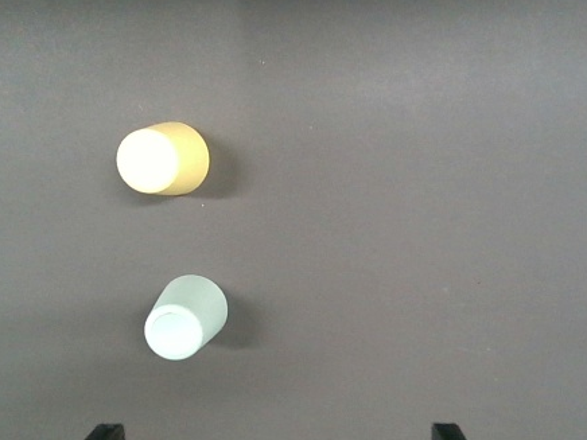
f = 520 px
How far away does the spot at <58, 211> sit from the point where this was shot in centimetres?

56.7

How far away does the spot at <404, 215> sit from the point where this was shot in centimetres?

55.3

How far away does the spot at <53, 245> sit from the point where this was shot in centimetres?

57.2

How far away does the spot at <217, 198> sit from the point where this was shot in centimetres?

55.9

